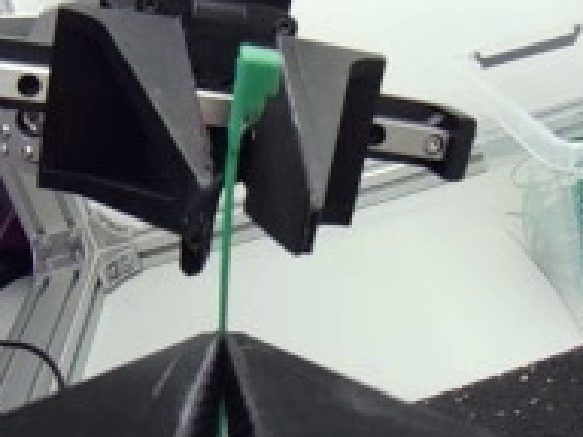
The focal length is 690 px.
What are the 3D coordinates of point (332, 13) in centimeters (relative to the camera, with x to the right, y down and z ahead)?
(4.8, -22.8, 74.7)

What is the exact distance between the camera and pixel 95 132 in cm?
16.8

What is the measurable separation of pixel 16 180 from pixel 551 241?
22.28 inches

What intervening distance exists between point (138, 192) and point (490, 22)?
69.2cm

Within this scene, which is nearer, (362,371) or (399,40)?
(362,371)

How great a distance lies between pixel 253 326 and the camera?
64.1 cm

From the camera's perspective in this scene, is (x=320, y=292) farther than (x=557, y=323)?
Yes

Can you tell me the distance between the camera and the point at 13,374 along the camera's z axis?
1.962 ft

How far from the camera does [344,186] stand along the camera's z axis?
17.8 centimetres

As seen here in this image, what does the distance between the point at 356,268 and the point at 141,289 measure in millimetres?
247

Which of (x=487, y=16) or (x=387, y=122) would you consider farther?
(x=487, y=16)

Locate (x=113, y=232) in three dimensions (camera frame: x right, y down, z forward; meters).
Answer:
(-0.210, 0.018, 0.801)

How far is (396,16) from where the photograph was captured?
754 mm

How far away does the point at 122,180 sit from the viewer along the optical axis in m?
0.170

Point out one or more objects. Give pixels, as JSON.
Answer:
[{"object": "strap", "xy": [253, 98]}]

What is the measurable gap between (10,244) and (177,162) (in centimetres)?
89.2

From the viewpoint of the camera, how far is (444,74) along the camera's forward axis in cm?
78.6

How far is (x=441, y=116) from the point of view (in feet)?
0.683
